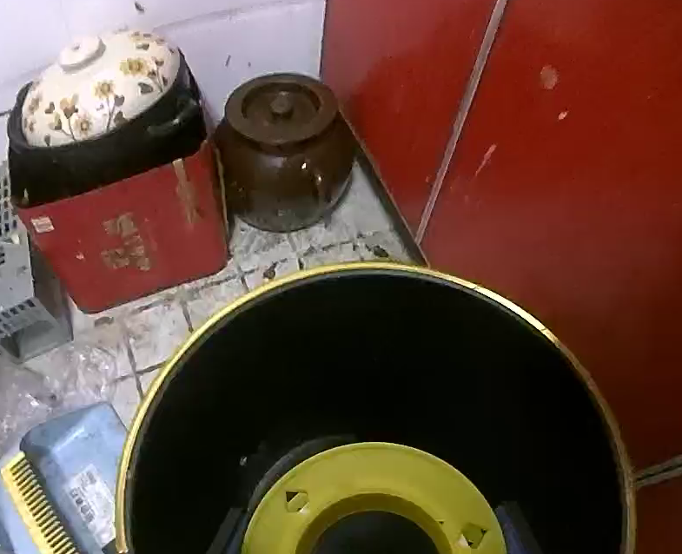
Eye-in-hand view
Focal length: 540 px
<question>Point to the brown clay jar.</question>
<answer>x=286, y=155</answer>
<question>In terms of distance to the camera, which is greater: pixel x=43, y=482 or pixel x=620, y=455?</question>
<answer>pixel x=43, y=482</answer>
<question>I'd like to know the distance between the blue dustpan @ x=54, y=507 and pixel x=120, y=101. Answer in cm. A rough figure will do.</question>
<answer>51</answer>
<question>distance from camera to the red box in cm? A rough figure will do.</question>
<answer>68</answer>
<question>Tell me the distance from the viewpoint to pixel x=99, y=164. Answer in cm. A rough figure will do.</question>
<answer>58</answer>
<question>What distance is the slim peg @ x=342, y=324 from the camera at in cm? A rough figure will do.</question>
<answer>no slim peg in view</answer>
